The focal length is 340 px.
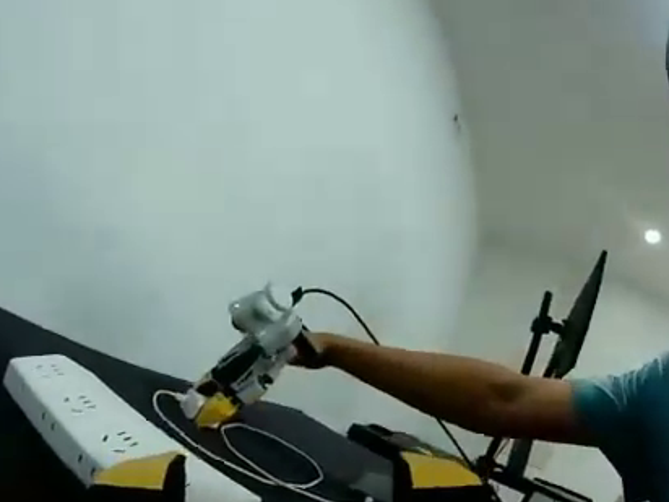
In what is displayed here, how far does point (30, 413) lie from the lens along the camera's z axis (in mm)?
140

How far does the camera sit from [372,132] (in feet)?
3.14

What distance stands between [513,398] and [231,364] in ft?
1.15

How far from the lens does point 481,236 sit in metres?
2.34

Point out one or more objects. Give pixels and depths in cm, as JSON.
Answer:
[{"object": "strip", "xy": [117, 442], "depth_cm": 15.3}, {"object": "phone", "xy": [393, 441], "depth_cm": 130.7}]

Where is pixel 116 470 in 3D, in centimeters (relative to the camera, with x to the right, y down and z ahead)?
(-6.3, 6.3, 7.0)

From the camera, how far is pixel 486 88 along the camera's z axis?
1.57 metres

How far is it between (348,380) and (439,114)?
3.832ft

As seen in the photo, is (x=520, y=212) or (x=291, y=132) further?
(x=520, y=212)

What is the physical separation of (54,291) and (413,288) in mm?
1273

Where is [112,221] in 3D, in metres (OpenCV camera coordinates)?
(-0.312, -0.053, 0.418)

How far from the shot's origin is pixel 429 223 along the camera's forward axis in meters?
1.43

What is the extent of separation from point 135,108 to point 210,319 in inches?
15.71

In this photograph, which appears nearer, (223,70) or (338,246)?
(223,70)

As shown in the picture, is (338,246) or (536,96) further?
(536,96)

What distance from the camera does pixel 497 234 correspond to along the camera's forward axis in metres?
2.24

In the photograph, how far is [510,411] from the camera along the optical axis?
1.085 ft

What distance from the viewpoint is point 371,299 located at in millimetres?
1102
